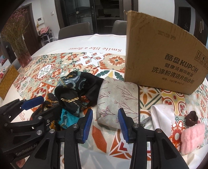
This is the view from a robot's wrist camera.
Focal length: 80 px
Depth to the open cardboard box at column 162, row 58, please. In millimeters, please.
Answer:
103 millimeters
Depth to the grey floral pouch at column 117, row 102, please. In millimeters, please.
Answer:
132 millimeters
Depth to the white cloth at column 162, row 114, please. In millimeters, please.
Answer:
106 millimeters
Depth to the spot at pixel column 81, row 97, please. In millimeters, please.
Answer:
139 millimeters
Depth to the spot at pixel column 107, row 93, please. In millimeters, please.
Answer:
134 millimeters
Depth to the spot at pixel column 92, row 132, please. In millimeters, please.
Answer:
124 millimeters
